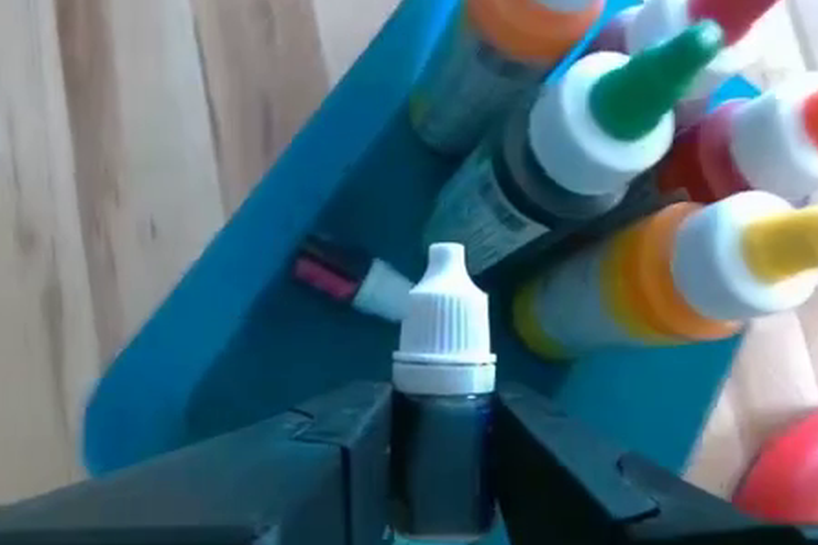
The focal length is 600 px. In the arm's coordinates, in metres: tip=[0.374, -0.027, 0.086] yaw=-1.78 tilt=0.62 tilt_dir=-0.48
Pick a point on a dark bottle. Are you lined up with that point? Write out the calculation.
Dark bottle: pixel (442, 408)
Where the gripper would land, going straight down: (448, 398)
Gap right in the image ≈ -0.005 m
Gap up in the image ≈ -0.003 m
Image right, in the arm's axes = (cos(yaw), sin(yaw)) = (cos(-1.78), sin(-1.78)) = (-0.208, -0.978)
Image up, in the arm's axes = (-sin(yaw), cos(yaw)) = (0.978, -0.208)
Move = gap right × image right + gap up × image up = -0.005 × (-0.208, -0.978) + (-0.003) × (0.978, -0.208) = (-0.002, 0.006) m
Goal = tip + move = (0.374, -0.027) + (-0.002, 0.006) = (0.372, -0.021) m
Length of the move = √((-0.002)² + 0.006²) = 0.006 m
Lined up (within 0.02 m)? 0.006 < 0.02, so yes
